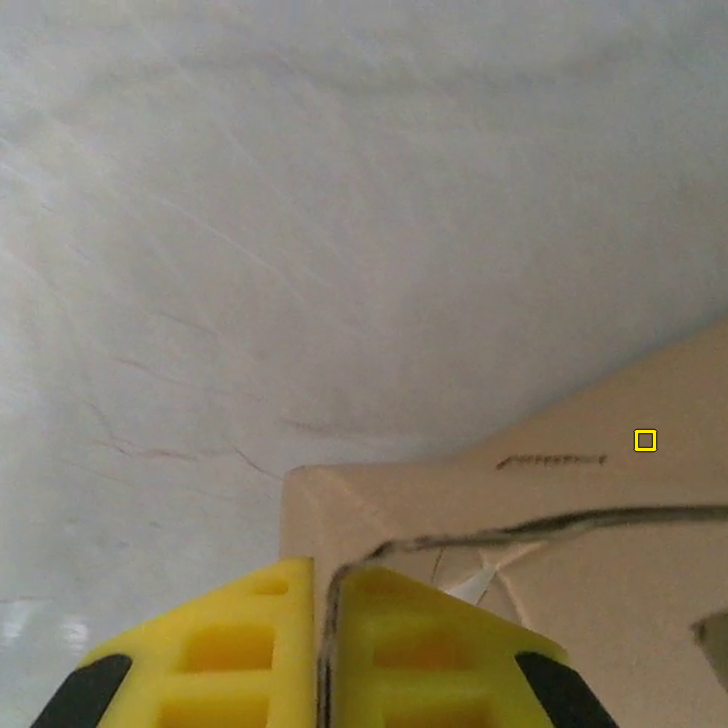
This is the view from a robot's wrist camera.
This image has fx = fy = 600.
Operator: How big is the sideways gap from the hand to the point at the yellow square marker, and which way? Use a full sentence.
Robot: In the left-right direction, the point at the yellow square marker is displaced from the claw by 10.2 cm to the right.
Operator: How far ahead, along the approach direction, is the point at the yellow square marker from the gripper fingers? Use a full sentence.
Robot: Counting only the direction the gripper points, the point at the yellow square marker is ahead of the jaw tips by 8.7 cm.
